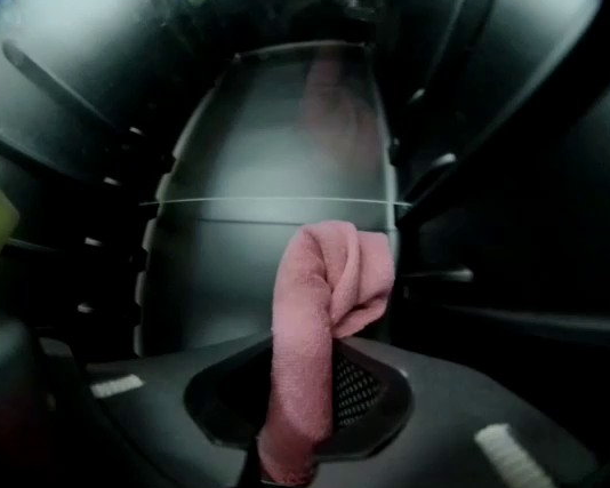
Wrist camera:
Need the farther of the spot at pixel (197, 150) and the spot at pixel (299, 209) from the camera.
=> spot at pixel (197, 150)
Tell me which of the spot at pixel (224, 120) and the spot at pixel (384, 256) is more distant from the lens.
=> spot at pixel (224, 120)
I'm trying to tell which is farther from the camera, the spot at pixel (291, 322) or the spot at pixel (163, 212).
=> spot at pixel (163, 212)
